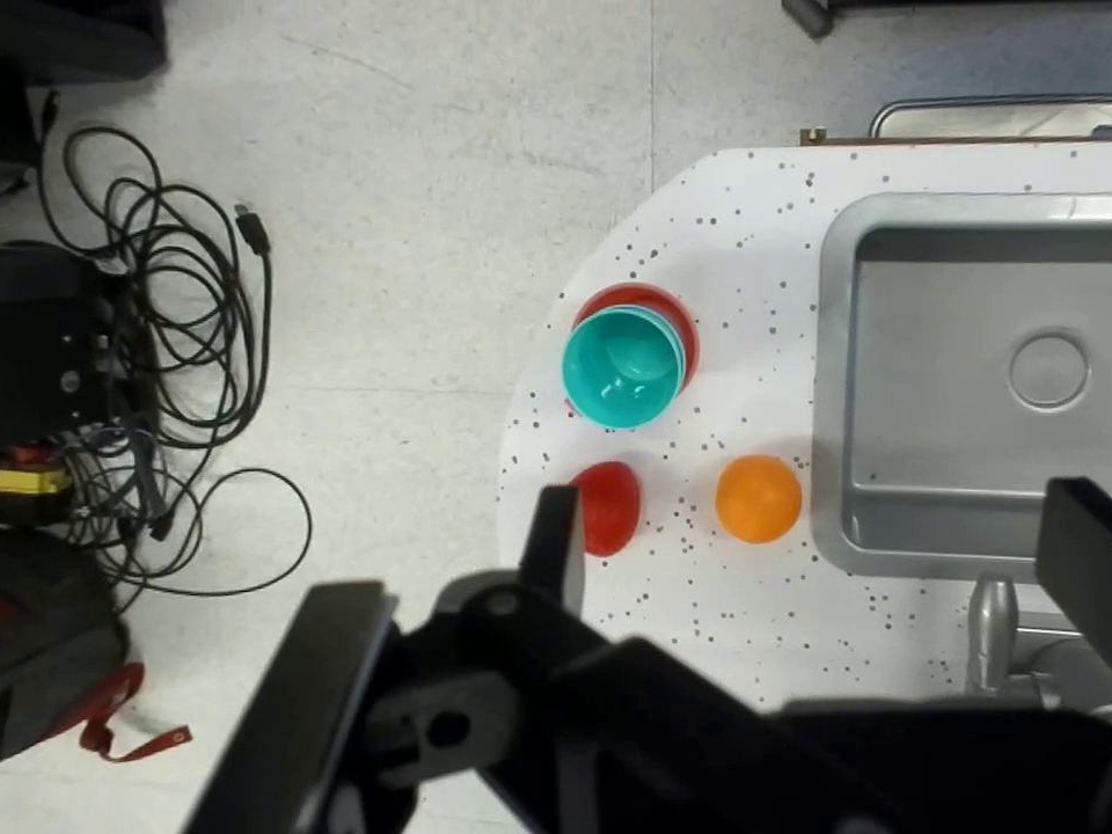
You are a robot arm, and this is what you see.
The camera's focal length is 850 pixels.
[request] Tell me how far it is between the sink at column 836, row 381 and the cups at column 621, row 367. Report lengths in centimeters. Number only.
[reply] 11.6
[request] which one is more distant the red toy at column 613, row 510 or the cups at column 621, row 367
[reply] red toy
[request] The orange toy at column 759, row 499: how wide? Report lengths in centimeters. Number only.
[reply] 4.1
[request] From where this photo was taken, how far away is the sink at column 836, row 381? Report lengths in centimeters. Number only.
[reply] 40.9
